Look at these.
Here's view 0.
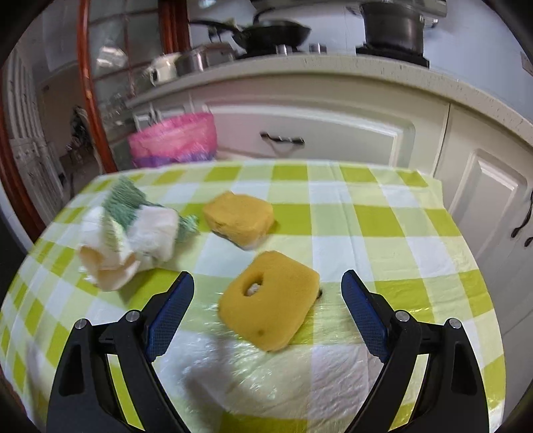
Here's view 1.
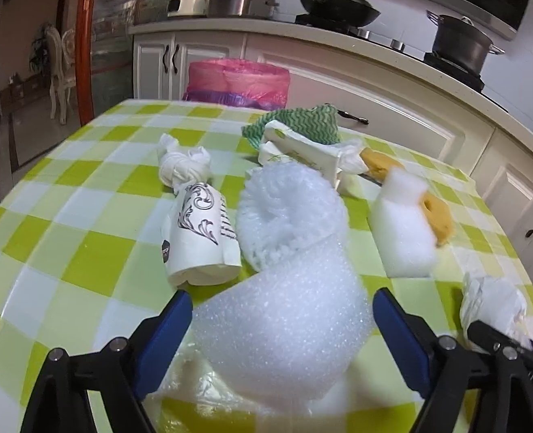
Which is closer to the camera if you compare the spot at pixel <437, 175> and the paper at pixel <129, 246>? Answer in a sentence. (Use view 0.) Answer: Of the two, the spot at pixel <437, 175> and the paper at pixel <129, 246>, the one nearest the camera is the paper at pixel <129, 246>.
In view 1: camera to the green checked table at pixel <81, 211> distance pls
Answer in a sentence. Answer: The camera is separated from the green checked table at pixel <81, 211> by 8.1 inches.
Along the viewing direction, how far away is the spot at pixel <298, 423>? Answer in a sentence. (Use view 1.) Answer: The camera's distance to the spot at pixel <298, 423> comes out to 4.3 inches.
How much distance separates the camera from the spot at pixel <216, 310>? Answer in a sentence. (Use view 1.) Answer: In camera coordinates, the spot at pixel <216, 310> has a depth of 4.3 inches.
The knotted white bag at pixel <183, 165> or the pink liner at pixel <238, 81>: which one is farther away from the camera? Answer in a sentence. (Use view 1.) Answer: Seen from the camera, of the knotted white bag at pixel <183, 165> and the pink liner at pixel <238, 81> the further one is the pink liner.
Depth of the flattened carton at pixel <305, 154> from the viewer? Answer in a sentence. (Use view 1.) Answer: The flattened carton at pixel <305, 154> sits 9.0 inches from the camera.
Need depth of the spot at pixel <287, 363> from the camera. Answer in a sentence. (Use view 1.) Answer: The image puts the spot at pixel <287, 363> at a depth of 3.8 inches.
